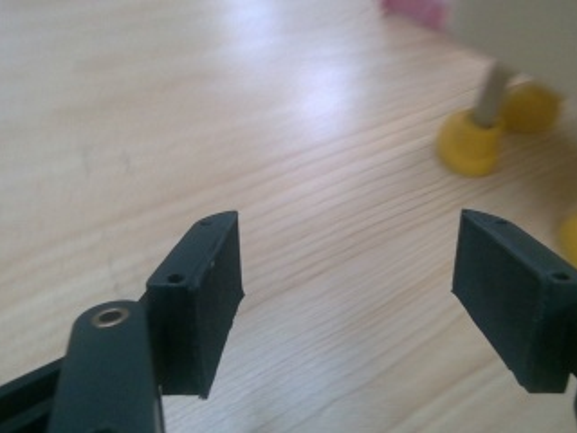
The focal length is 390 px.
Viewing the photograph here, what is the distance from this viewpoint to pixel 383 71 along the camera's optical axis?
292mm

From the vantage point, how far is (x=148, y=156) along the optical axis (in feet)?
0.74

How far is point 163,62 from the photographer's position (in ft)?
0.96

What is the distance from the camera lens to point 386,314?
165 millimetres

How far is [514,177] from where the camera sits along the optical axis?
0.724 ft

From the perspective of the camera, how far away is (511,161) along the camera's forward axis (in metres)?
0.23

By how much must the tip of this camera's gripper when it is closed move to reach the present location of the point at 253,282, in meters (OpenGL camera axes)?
(-0.031, -0.022, -0.062)

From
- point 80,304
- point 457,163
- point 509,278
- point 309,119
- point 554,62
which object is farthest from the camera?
point 309,119

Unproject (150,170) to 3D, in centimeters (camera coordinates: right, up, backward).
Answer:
(-7.5, 2.5, -21.8)

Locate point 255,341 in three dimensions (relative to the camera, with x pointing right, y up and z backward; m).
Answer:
(-0.013, -0.050, -0.157)

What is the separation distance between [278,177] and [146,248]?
0.08 m

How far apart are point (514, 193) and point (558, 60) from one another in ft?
0.29

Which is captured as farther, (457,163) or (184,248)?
(457,163)

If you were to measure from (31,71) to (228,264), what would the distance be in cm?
27.4

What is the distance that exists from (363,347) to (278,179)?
0.330 feet

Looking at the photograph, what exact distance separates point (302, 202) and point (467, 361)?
0.347 feet

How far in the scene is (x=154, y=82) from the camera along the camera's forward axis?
27.4 cm

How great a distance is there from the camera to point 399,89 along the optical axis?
27.6 centimetres

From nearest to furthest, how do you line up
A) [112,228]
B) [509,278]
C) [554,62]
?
[509,278] < [554,62] < [112,228]

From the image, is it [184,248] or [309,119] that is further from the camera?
[309,119]

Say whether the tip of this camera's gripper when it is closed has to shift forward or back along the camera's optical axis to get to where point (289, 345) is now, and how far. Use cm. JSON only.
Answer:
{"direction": "forward", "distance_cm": 4.4}

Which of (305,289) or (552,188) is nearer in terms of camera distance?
(305,289)

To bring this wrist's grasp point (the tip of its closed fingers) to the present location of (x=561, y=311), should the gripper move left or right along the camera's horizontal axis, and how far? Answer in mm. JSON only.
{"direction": "right", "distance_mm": 33}

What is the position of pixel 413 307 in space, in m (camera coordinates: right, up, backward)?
(0.055, -0.040, -0.168)

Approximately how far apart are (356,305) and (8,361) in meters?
0.14

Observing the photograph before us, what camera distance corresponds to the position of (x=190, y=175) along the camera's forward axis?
21.6cm

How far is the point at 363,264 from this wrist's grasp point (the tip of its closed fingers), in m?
0.07
